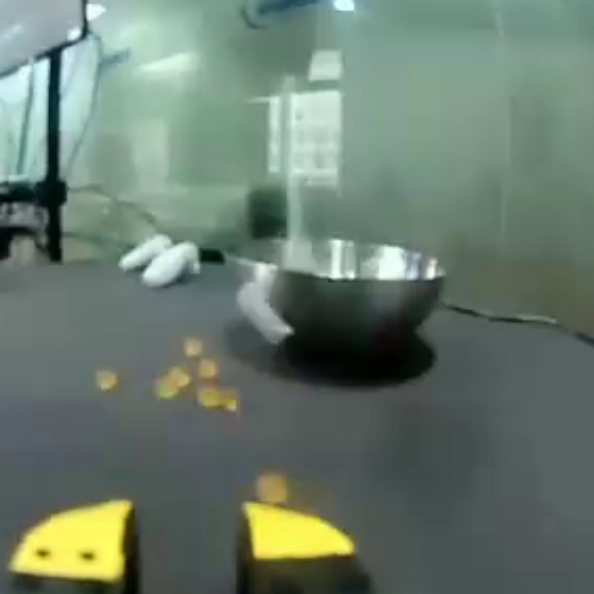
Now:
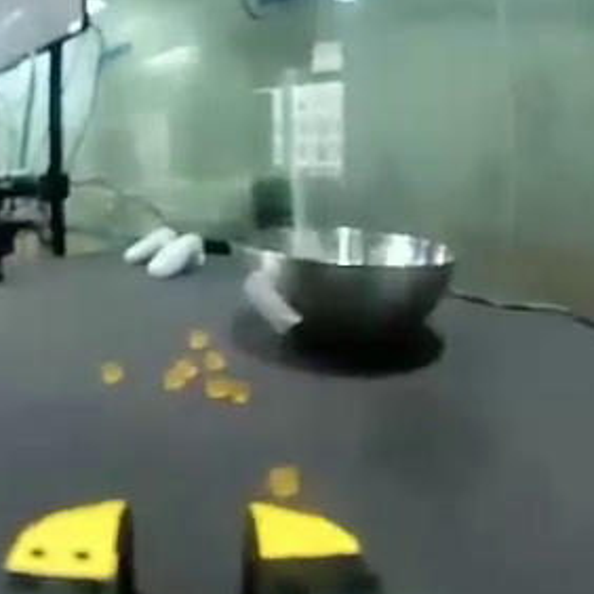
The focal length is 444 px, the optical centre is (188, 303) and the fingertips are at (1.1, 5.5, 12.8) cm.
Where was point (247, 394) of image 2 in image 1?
[237, 402]
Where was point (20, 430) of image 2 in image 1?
[12, 434]
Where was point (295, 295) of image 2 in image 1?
[287, 308]
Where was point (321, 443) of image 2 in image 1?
[314, 450]
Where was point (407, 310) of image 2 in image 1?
[398, 323]
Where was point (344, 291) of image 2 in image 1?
[336, 304]
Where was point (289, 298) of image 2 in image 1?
[281, 310]
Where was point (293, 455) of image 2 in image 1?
[284, 463]
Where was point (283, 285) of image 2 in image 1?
[275, 297]
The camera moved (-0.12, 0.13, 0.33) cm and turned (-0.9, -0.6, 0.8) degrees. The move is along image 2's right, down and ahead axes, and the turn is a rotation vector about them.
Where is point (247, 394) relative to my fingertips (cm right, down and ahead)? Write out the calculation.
Match in image 1: (237, 402)
Lens distortion: small
Corrected for the turn = (237, 402) rotated by (0.9, 0.6, -0.8) degrees = (243, 394)
Shift in x = 243 - 247 = -4 px, too small to triangulate
Depth ≈ 29.6 cm
Right of the camera ≈ 4.0 cm
Down from the camera ≈ 6.3 cm
Offset = (right, down, depth) - fingertips = (4.0, 6.3, 29.6) - (1.1, 5.5, 12.8) = (2.9, 0.8, 16.8) cm
Is that point where the fingertips would close? no
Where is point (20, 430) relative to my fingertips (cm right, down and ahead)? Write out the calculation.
Match in image 1: (12, 434)
Lens distortion: too large to triangulate
Depth ≈ 25.2 cm
Right of the camera ≈ -10.4 cm
Down from the camera ≈ 7.9 cm
Offset = (right, down, depth) - fingertips = (-10.4, 7.9, 25.2) - (1.1, 5.5, 12.8) = (-11.5, 2.4, 12.4) cm
Is that point where the fingertips would close? no
